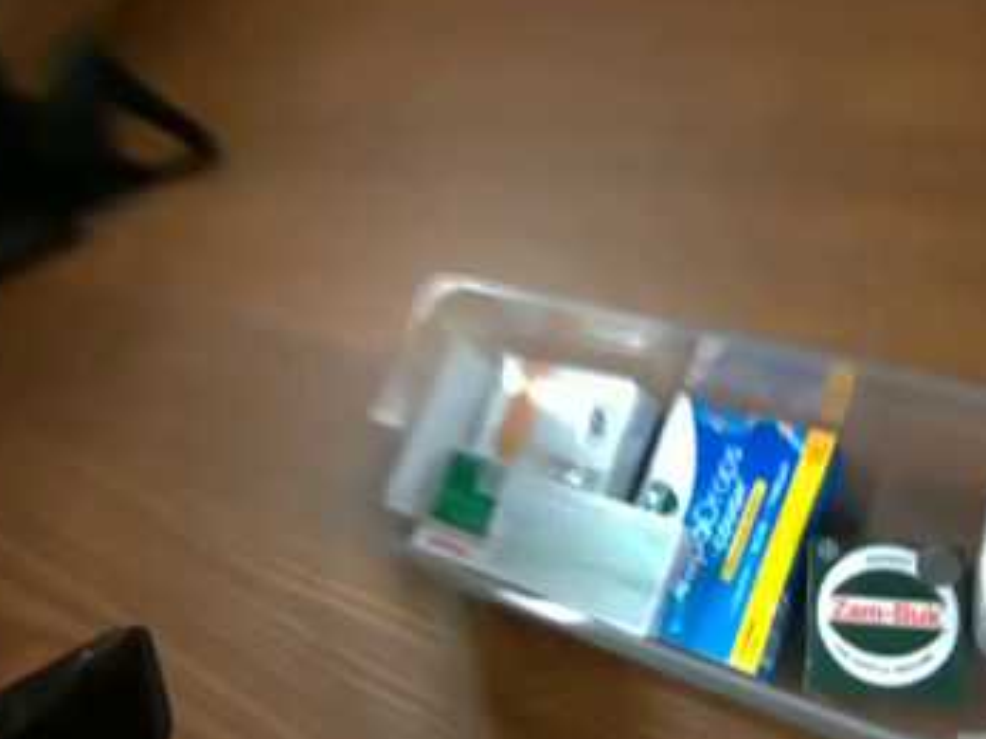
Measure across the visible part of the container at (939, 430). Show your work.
Real span ≈ 16.2 cm
Edge pixels: (691, 684), (811, 350)
Apparent span = √((811 − 691)² + (684 − 350)²) = 355 px
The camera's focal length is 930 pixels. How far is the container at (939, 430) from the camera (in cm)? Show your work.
Distance = focal length × real span / apparent span = 930 × 16.2 / 355 = 42.4 cm
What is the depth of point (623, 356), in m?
0.454
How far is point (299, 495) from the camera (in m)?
0.545
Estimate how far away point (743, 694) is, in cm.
41.1
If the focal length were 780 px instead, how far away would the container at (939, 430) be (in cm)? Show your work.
Distance = focal length × real span / apparent span = 780 × 16.2 / 355 = 35.6 cm
